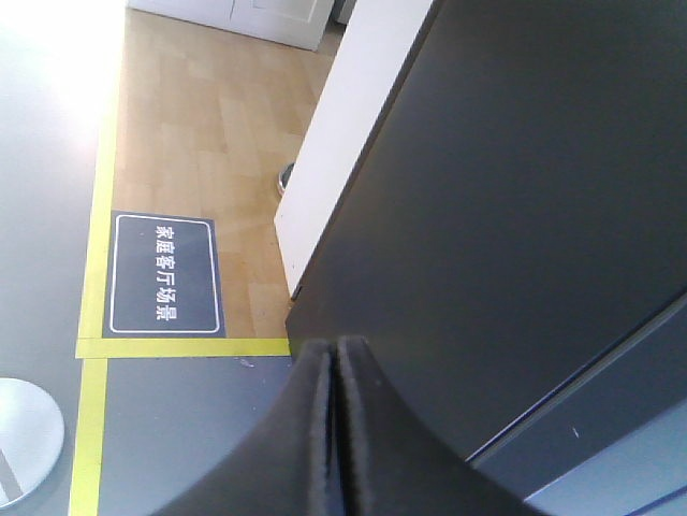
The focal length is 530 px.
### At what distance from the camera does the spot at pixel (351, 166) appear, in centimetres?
The spot at pixel (351, 166) sits about 124.8 centimetres away.

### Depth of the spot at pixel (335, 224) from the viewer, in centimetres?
Maybe 121.8 centimetres.

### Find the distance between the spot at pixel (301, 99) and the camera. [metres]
The spot at pixel (301, 99) sits about 2.414 metres away.

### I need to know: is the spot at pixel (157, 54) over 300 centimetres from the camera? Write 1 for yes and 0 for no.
0

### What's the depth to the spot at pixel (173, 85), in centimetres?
I'd estimate 217.3 centimetres.

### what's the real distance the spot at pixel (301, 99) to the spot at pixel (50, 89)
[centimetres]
Somewhere around 100.6 centimetres.

